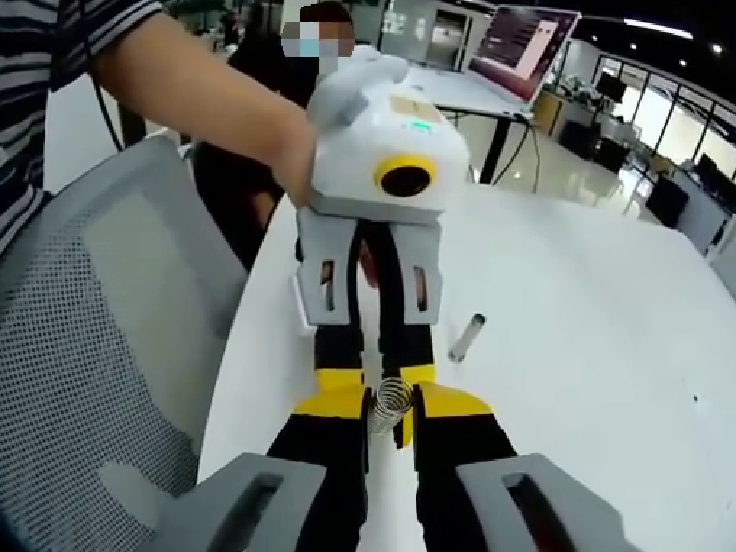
(1) If I'm looking through this camera, how far away is the spring located at (394,399)? Report lengths in inches.
Solution: about 4.7 in
(2) the spot at pixel (371,473) vs the spot at pixel (200,245), which is further away
Solution: the spot at pixel (200,245)
(3) By how much does the camera's distance to the spot at pixel (488,183) exceed its distance to the spot at pixel (591,351)? Report lengths in inches.
Solution: about 19.8 in
(4) what depth is the spot at pixel (244,381) at
Report lengths in inches.
Solution: about 9.1 in
(5) Find the depth of the spot at pixel (242,94). Report lengths in inches.
Solution: about 7.5 in
(6) For this image, is the spot at pixel (310,289) less than 10 in away from the camera?
Solution: yes
(7) Tell me how far it is between the spring located at (394,399) and the spot at pixel (310,289). Report lengths in inches.
Solution: about 2.7 in
